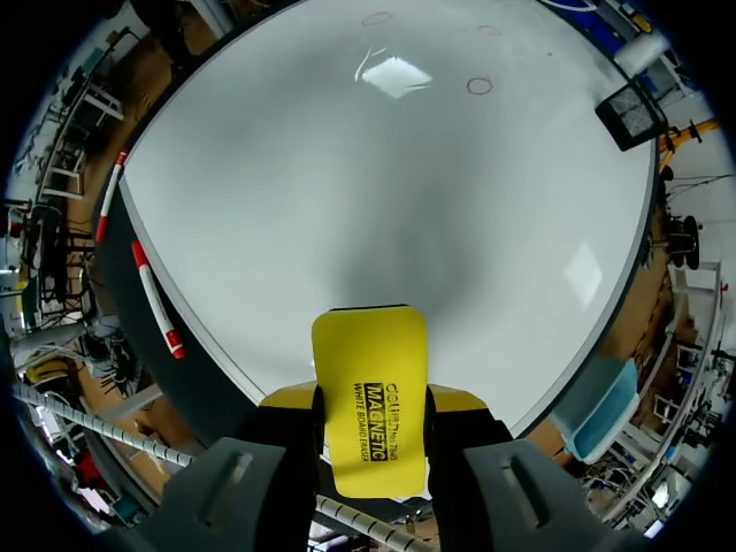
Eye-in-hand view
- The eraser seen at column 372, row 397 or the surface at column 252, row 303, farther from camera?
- The surface at column 252, row 303 is the farther one.
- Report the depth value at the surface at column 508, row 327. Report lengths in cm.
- The camera is 17.1 centimeters from the surface at column 508, row 327.
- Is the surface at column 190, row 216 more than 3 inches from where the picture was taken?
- Yes.
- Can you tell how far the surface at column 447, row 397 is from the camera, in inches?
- Close to 3.3 inches.
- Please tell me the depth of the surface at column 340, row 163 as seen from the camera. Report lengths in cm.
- 16.9 centimeters from the camera.
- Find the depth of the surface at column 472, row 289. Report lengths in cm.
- 17.0 centimeters from the camera.
